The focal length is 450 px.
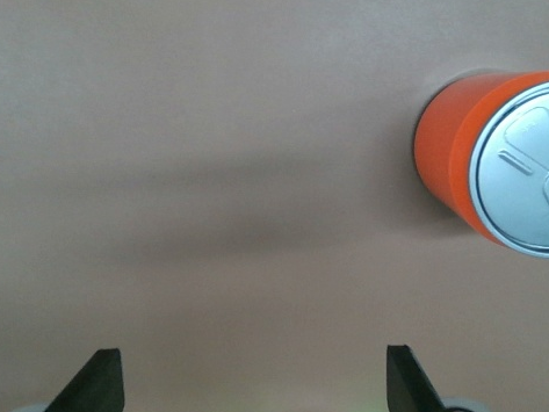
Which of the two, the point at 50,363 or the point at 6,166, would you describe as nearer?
the point at 6,166

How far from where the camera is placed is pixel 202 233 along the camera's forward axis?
0.664 m

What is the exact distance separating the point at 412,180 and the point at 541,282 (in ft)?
0.779

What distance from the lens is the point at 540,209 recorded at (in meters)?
0.405

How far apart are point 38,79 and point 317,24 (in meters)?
0.395

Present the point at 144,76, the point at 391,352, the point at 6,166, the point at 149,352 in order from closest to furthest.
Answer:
the point at 391,352, the point at 144,76, the point at 6,166, the point at 149,352

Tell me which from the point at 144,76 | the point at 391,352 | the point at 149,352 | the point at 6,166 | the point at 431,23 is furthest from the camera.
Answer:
the point at 149,352

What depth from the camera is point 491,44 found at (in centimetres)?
55.4

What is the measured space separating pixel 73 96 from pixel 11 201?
19.4cm

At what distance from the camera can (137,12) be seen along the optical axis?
590mm

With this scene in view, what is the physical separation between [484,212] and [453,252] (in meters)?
0.233

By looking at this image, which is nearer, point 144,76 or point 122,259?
point 144,76

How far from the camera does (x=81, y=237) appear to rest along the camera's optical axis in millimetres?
686

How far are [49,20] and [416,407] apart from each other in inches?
26.42

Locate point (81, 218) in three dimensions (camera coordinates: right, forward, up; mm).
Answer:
(-288, 678, -19)

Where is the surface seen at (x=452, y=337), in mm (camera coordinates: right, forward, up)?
(263, 663, -194)

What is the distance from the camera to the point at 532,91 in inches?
15.04

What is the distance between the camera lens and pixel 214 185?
2.107 feet

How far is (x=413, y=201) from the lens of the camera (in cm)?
61.7

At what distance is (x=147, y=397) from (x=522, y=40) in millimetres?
766

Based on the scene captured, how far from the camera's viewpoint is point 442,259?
2.081ft

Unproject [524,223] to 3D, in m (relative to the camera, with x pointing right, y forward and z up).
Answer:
(0.232, 0.411, -0.016)

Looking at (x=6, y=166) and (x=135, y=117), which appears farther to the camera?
(x=6, y=166)
